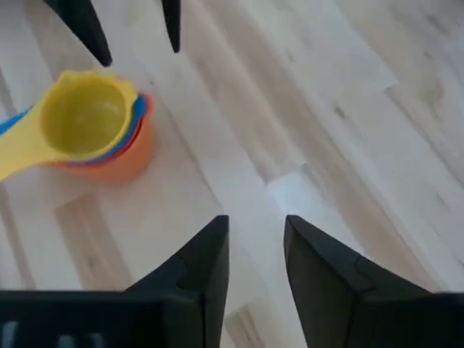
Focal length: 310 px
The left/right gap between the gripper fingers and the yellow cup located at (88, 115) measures 132 millimeters left.
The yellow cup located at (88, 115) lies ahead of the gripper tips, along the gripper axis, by 171 millimeters.
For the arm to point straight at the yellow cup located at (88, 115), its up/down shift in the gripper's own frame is 11 millimeters up.
